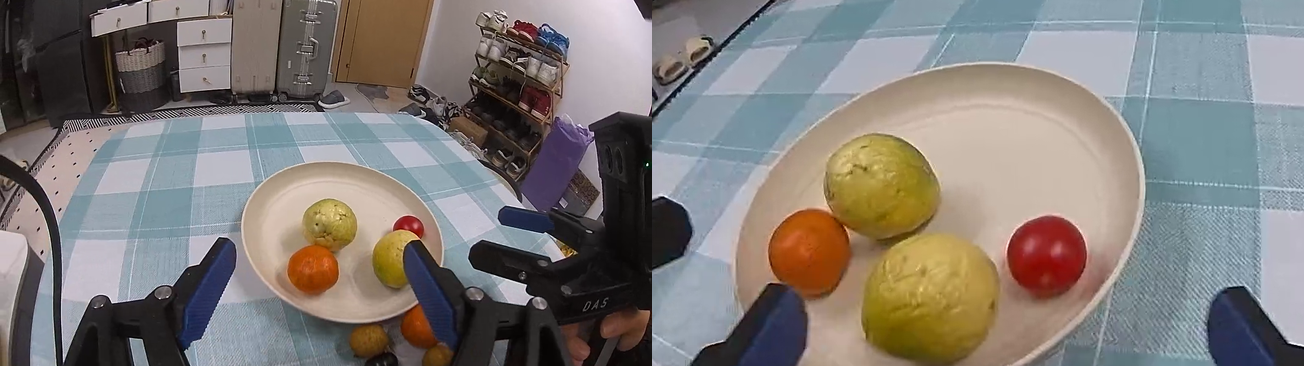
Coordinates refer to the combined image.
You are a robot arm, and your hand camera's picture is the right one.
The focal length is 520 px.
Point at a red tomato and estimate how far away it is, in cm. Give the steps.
Position in the image: (1046, 254)
Opposite edges: (1018, 284), (1076, 227)
Span in pixels = sqrt((1076 - 1018)^2 + (284 - 227)^2) = 81 px
Actual span ≈ 3.1 cm
Distance = focal length * actual span / span in pixels = 520 * 3.1 / 81 = 19.9 cm
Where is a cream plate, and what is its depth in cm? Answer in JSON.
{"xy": [1053, 110], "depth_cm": 27.3}
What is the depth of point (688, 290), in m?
0.250
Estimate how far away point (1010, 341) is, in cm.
19.0
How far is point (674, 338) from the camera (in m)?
0.227
